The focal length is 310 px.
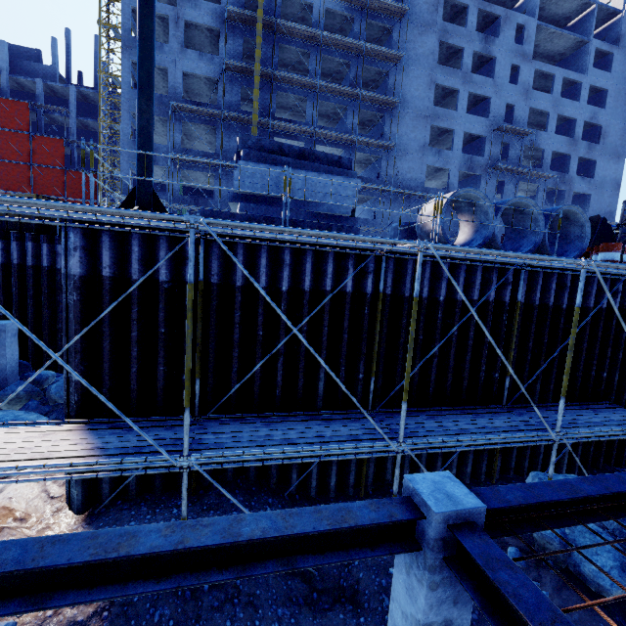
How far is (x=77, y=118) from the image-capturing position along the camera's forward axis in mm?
45250

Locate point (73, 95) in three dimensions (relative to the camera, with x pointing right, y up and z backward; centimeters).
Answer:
(-3402, 3096, -4453)

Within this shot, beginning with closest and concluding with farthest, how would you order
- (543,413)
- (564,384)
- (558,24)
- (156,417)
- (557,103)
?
1. (156,417)
2. (564,384)
3. (543,413)
4. (557,103)
5. (558,24)

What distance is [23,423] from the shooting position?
5.93 meters

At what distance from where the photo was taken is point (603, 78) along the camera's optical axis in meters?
36.8

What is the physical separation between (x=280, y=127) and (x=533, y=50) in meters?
34.5

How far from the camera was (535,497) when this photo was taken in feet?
12.0

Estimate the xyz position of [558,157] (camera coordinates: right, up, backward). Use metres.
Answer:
(30.48, 19.29, -38.94)

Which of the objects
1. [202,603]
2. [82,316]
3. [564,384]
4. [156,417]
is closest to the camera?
[202,603]

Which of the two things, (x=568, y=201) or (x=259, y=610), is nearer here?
(x=259, y=610)

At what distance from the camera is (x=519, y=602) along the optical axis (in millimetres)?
2408

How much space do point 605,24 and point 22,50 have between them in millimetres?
81872

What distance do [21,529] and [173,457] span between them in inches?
147

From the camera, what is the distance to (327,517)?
10.2 feet

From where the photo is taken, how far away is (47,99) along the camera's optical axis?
47188 millimetres

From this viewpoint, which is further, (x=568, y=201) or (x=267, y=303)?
(x=568, y=201)

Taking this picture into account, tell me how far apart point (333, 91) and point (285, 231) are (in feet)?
98.9

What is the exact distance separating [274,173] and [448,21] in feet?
133

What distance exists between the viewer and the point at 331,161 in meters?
11.0

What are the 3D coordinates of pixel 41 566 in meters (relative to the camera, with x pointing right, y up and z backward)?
(-2.10, -1.96, -2.42)

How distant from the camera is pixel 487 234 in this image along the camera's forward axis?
8.65 m

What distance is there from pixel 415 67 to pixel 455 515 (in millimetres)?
39650

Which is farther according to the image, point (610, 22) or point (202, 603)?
point (610, 22)
